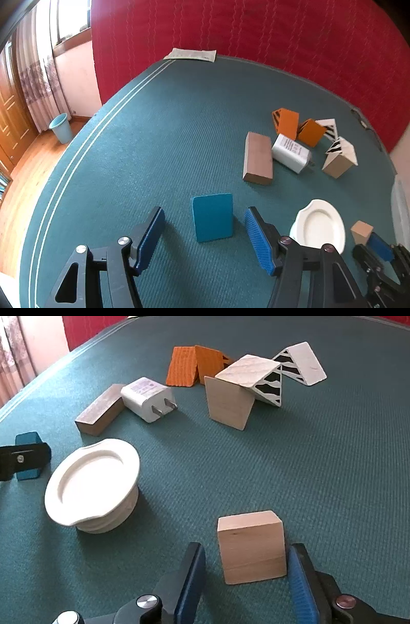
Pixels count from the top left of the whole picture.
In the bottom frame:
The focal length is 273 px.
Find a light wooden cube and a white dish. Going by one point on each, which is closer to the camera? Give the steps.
Light wooden cube: at (251, 553), depth ~ 11.8 cm
White dish: at (92, 478), depth ~ 14.2 cm
Compare the depths: 11.8 < 14.2
Closer to the camera: light wooden cube
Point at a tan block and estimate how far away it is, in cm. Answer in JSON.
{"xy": [230, 399], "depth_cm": 17.3}
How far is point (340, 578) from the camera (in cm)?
11.7
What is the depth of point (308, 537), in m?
0.13
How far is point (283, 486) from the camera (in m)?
0.16
